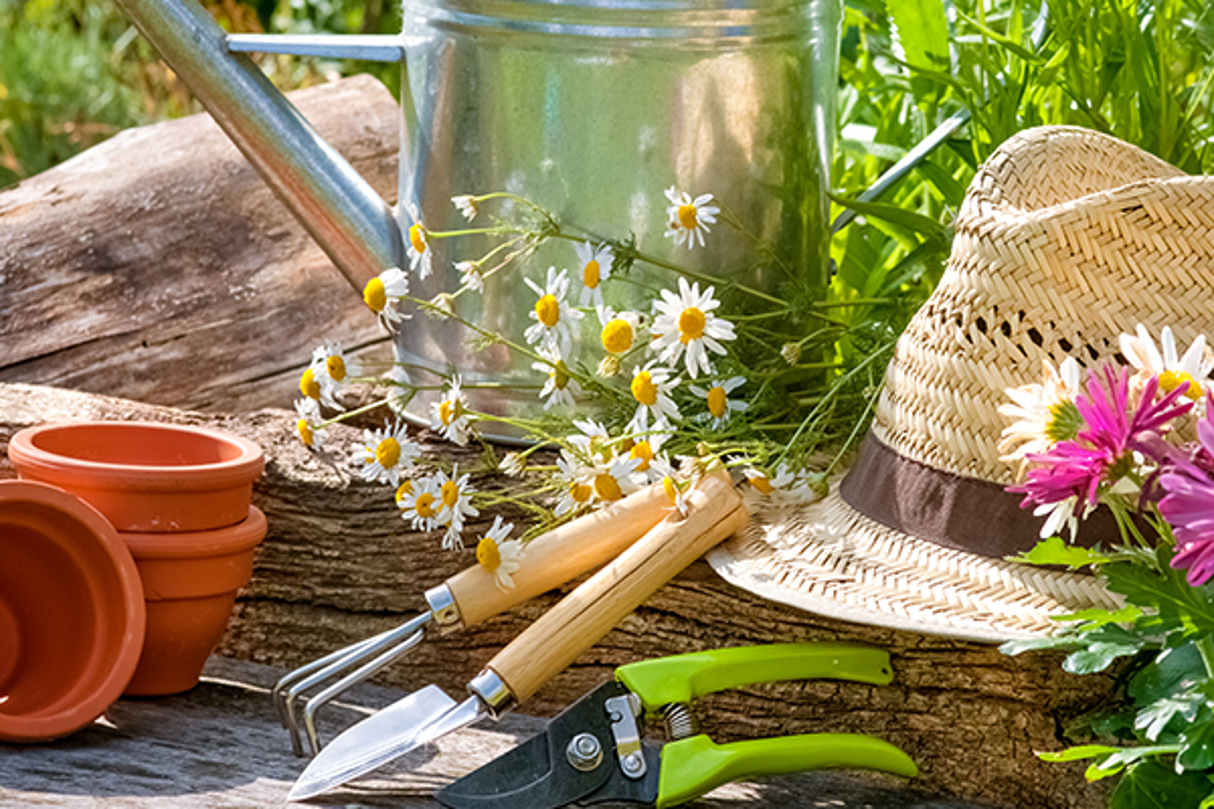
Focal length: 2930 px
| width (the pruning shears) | 0.06 m |
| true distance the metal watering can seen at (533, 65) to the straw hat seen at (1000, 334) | 0.27 m |
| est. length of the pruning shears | 0.20 m |
